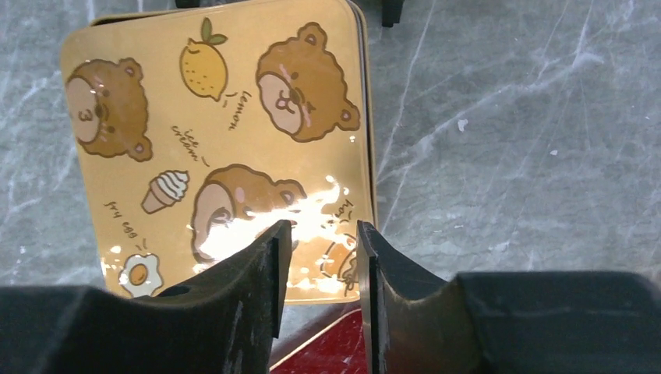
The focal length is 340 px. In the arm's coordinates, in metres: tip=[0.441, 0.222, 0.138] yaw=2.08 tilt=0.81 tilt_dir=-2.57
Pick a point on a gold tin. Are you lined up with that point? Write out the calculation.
Gold tin: at (219, 91)
Where the gripper would land if lowered vertically: (333, 210)
Gap right in the image ≈ -0.069 m
Gap up in the image ≈ 0.072 m
Image right, in the arm's axes = (cos(yaw), sin(yaw)) = (cos(2.08), sin(2.08)) = (-0.487, 0.873)
Image up, in the arm's axes = (-sin(yaw), cos(yaw)) = (-0.873, -0.487)
Move = gap right × image right + gap up × image up = -0.069 × (-0.487, 0.873) + 0.072 × (-0.873, -0.487) = (-0.029, -0.095) m
New position = tip + move = (0.441, 0.222) + (-0.029, -0.095) = (0.412, 0.127) m
Distance to move = √((-0.029)² + (-0.095)²) = 0.099 m
Lined up (within 0.02 m)? 0.099 ≥ 0.02, so no
